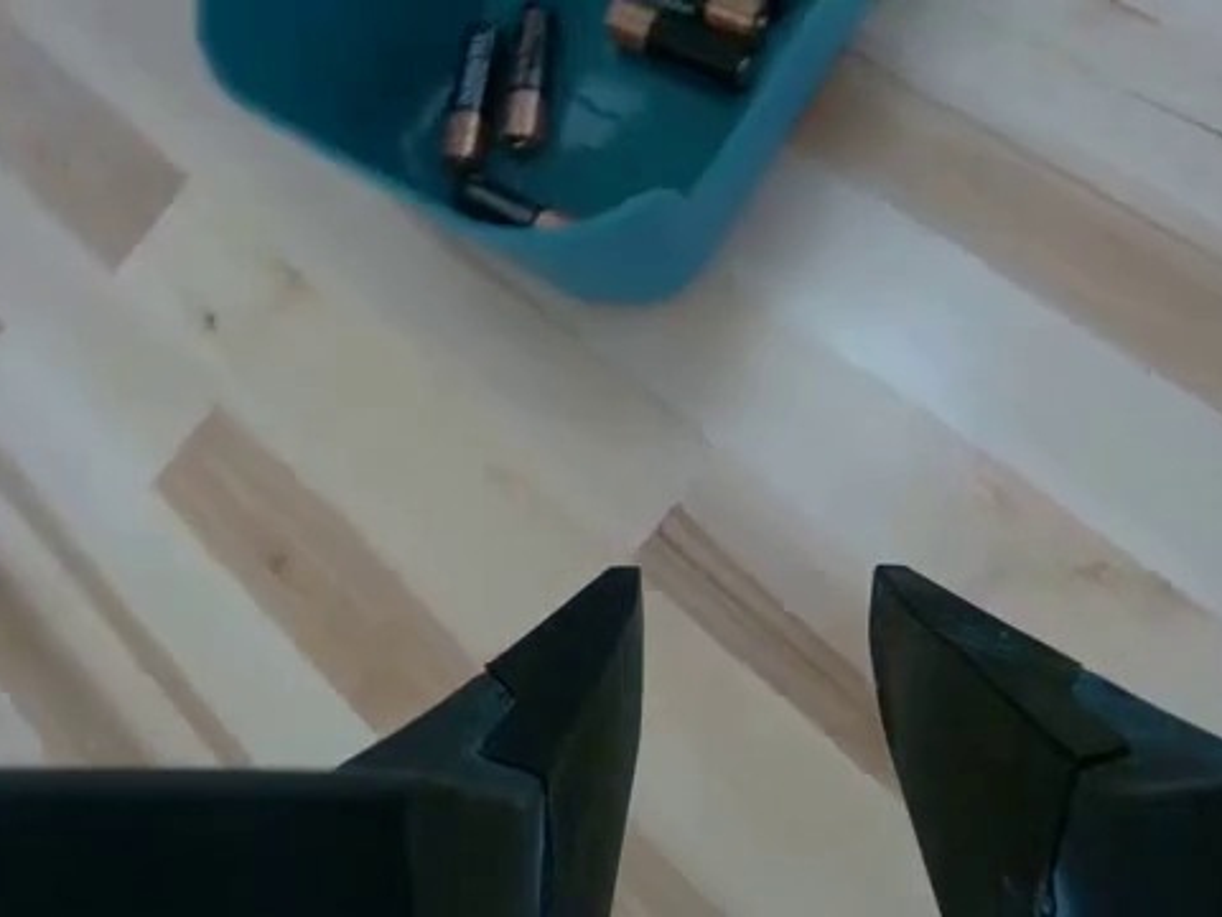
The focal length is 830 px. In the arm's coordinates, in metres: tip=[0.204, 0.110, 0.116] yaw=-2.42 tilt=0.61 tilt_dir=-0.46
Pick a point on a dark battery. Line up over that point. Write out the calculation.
Dark battery: pixel (535, 42)
Going straight down, the gripper lands at: (829, 622)
Error right in the image ≈ -0.086 m
Error up in the image ≈ 0.186 m
Image right, in the arm's axes = (cos(yaw), sin(yaw)) = (cos(-2.42), sin(-2.42)) = (-0.751, -0.661)
Image up, in the arm's axes = (-sin(yaw), cos(yaw)) = (0.661, -0.751)
Move = error right · image right + error up · image up = -0.086 · (-0.751, -0.661) + 0.186 · (0.661, -0.751) = (0.188, -0.083) m
New position = tip + move = (0.204, 0.110) + (0.188, -0.083) = (0.392, 0.027) m
Distance to move = √(0.188² + (-0.083)²) = 0.206 m
Lined up before the move (within 0.02 m)? 0.206 ≥ 0.02, so no
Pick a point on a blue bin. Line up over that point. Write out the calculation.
Blue bin: pixel (337, 64)
Going straight down, the gripper lands at: (829, 622)
Error right in the image ≈ -0.142 m
Error up in the image ≈ 0.172 m
Image right, in the arm's axes = (cos(yaw), sin(yaw)) = (cos(-2.42), sin(-2.42)) = (-0.751, -0.661)
Image up, in the arm's axes = (-sin(yaw), cos(yaw)) = (0.661, -0.751)
Move = error right · image right + error up · image up = -0.142 · (-0.751, -0.661) + 0.172 · (0.661, -0.751) = (0.220, -0.035) m
New position = tip + move = (0.204, 0.110) + (0.220, -0.035) = (0.424, 0.075) m
Distance to move = √(0.220² + (-0.035)²) = 0.223 m
Lined up before the move (within 0.02 m)? 0.223 ≥ 0.02, so no
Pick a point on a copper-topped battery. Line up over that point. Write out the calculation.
Copper-topped battery: pixel (709, 49)
Going straight down, the gripper lands at: (829, 622)
Error right in the image ≈ -0.029 m
Error up in the image ≈ 0.172 m
Image right, in the arm's axes = (cos(yaw), sin(yaw)) = (cos(-2.42), sin(-2.42)) = (-0.751, -0.661)
Image up, in the arm's axes = (-sin(yaw), cos(yaw)) = (0.661, -0.751)
Move = error right · image right + error up · image up = -0.029 · (-0.751, -0.661) + 0.172 · (0.661, -0.751) = (0.135, -0.110) m
New position = tip + move = (0.204, 0.110) + (0.135, -0.110) = (0.339, 0.000) m
Distance to move = √(0.135² + (-0.110)²) = 0.174 m
Lined up before the move (within 0.02 m)? 0.174 ≥ 0.02, so no
